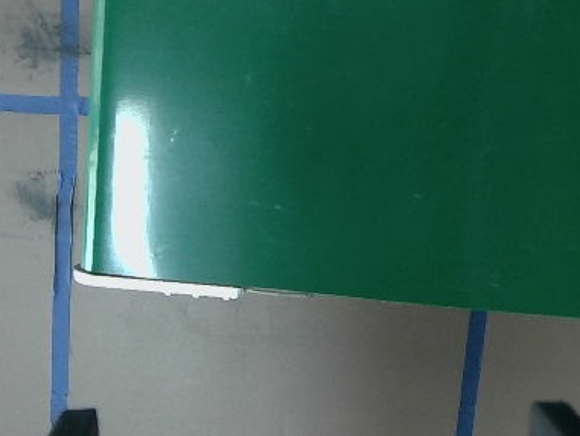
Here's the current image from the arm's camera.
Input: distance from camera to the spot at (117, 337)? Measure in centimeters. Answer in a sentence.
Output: Along the camera's viewing axis, the spot at (117, 337) is 41.6 centimeters out.
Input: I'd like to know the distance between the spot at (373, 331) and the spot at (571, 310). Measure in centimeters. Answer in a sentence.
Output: Between the spot at (373, 331) and the spot at (571, 310), the distance is 11.6 centimeters.
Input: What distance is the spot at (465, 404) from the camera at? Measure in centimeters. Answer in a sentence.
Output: Looking through the camera, the spot at (465, 404) is about 42.6 centimeters away.
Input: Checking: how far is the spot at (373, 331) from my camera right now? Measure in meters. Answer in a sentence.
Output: The spot at (373, 331) lies at roughly 0.416 meters from the camera.
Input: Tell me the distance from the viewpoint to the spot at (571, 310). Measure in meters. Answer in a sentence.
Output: The camera is separated from the spot at (571, 310) by 0.338 meters.
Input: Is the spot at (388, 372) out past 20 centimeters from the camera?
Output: yes
